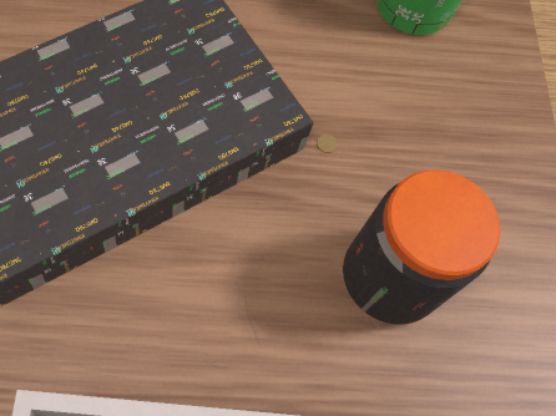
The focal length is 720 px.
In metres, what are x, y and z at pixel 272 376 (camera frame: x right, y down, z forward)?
(-0.005, 0.134, 0.582)

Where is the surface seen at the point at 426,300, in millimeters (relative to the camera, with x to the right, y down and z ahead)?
(107, 67, 544)

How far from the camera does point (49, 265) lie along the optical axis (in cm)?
55.3

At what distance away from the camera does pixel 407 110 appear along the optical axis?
2.294ft

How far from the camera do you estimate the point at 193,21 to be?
64.4 centimetres

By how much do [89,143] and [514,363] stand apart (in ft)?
1.281

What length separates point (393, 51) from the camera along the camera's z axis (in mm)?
725

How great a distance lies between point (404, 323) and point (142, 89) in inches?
11.52

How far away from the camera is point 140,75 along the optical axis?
0.613 meters

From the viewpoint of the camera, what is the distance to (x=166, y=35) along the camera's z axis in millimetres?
634

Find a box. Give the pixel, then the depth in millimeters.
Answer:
(104, 133), 586 millimeters

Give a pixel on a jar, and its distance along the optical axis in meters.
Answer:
(420,247), 0.501 meters

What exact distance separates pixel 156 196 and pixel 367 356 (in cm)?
21.4

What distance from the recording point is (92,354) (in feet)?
1.858

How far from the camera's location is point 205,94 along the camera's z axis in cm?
61.5
